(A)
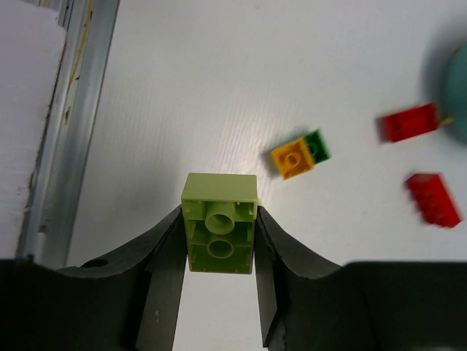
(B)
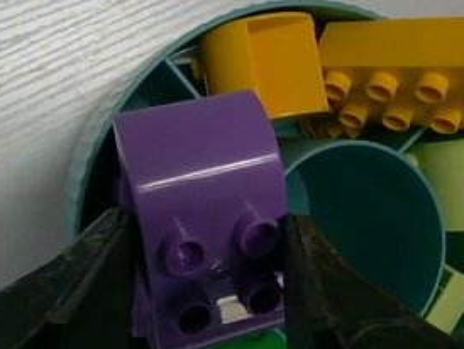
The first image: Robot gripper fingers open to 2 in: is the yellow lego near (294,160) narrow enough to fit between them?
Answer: Yep.
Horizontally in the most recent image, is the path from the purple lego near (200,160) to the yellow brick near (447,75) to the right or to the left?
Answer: Right.
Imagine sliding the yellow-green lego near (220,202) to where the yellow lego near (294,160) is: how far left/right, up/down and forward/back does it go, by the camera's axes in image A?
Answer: Right 2.6 in / up 1.1 in / forward 6.5 in.
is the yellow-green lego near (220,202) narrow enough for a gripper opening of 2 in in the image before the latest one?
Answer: Yep.
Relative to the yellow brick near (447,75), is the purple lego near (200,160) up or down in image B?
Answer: Down.
